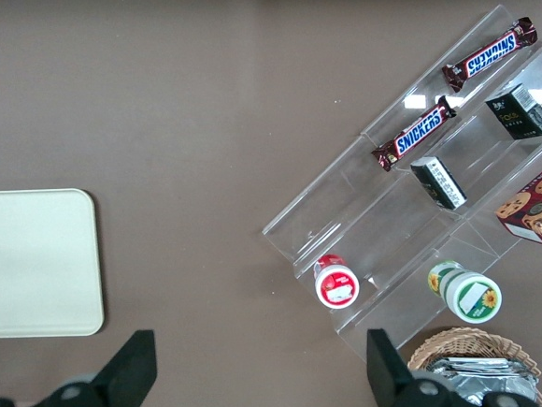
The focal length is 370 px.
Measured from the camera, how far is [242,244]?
630 millimetres

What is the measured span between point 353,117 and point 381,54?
106mm

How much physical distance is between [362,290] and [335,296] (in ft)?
0.613

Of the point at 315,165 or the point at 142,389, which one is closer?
the point at 142,389

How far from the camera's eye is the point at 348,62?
59.2cm

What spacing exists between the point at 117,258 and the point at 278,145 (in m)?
0.335

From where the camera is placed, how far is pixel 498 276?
60.5 cm

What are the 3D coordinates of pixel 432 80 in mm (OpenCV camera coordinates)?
(256, -194, 581)

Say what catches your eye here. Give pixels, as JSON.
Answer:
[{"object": "cream-beige tray", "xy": [37, 263]}]

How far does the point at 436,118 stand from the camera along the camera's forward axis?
0.507 meters

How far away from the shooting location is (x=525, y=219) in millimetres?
392

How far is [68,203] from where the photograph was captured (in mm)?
640

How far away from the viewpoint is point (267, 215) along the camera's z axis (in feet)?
2.043

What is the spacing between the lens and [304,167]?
0.612 meters

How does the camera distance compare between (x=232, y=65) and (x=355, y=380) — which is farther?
(x=355, y=380)

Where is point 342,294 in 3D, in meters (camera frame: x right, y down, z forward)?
(0.083, 0.105, 0.427)

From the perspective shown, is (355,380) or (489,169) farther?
(355,380)

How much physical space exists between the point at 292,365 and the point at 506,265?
400 millimetres
